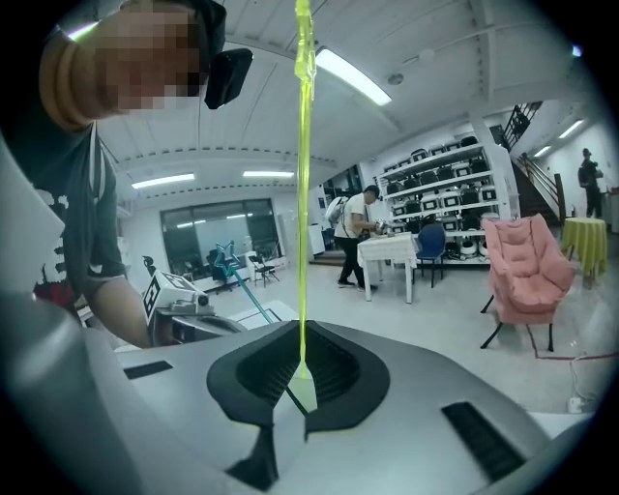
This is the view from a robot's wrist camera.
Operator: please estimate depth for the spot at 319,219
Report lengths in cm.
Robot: 540.5 centimetres
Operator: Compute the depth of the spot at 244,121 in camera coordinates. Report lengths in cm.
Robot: 170.0 centimetres
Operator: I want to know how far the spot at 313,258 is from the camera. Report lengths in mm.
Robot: 5154 millimetres
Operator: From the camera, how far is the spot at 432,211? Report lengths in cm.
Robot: 188.3 centimetres
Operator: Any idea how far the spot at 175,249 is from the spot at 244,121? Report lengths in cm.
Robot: 377.4 centimetres
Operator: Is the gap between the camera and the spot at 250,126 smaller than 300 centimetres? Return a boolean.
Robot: True
